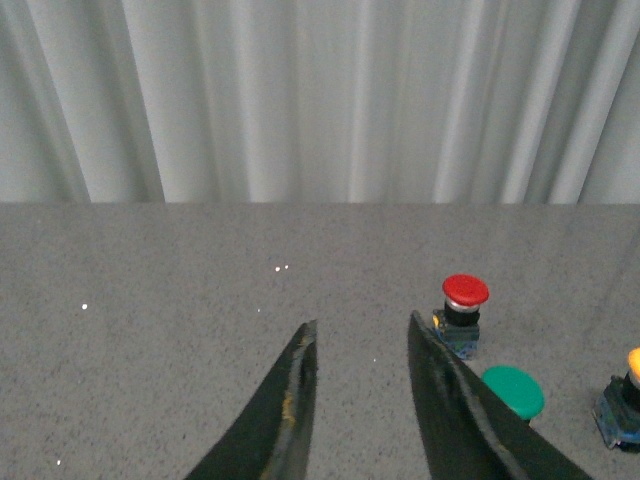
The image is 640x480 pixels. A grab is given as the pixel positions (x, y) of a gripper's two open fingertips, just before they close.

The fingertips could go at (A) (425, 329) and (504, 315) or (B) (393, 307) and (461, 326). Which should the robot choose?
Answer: A

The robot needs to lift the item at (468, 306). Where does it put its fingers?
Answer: [[426, 305], [495, 322]]

